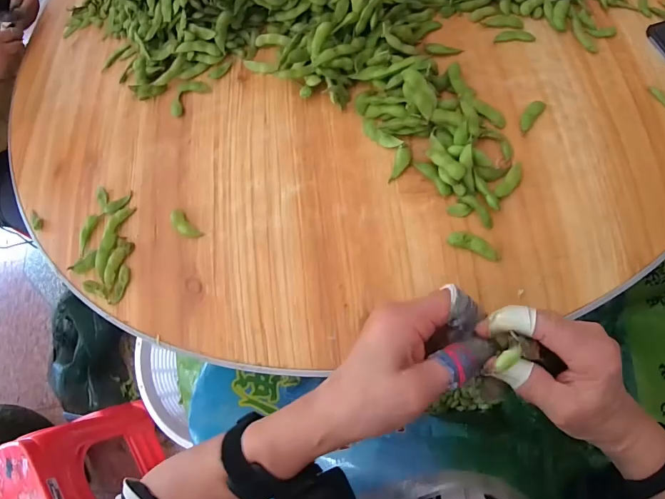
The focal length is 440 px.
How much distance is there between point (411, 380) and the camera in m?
0.23

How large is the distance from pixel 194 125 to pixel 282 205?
0.469ft

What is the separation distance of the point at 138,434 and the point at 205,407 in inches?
26.87

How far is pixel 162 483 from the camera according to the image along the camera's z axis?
0.27 meters

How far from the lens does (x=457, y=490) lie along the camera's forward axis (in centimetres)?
28.2

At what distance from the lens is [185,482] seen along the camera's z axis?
26.7cm

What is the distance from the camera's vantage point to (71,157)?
1.533 ft

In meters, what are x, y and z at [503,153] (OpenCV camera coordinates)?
(0.146, -0.085, 0.353)

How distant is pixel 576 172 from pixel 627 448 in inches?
9.32

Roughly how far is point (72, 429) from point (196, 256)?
728 millimetres

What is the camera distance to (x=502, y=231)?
1.116 feet

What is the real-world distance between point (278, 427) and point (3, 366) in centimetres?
166.5

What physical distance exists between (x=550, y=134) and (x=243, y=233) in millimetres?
291

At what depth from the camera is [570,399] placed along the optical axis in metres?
0.23

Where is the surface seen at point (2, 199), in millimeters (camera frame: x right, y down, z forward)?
(-691, -108, 713)

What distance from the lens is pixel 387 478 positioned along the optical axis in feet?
1.01

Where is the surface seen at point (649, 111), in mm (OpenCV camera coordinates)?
(305, -140, 331)

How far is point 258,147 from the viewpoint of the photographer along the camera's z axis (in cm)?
40.7
